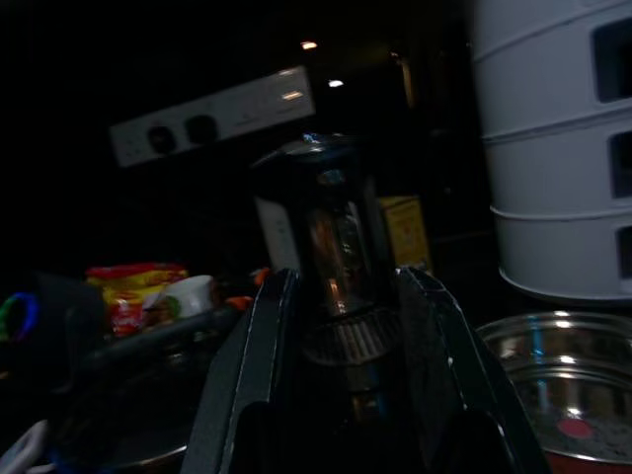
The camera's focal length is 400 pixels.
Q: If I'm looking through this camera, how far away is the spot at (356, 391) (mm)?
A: 385 millimeters
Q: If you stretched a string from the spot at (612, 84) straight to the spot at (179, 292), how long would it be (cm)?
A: 62 centimeters
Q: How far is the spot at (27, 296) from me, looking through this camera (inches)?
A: 22 inches
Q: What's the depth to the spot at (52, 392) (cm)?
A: 53 centimeters
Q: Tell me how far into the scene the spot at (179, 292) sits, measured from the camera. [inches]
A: 25 inches
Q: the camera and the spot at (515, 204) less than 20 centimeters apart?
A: no
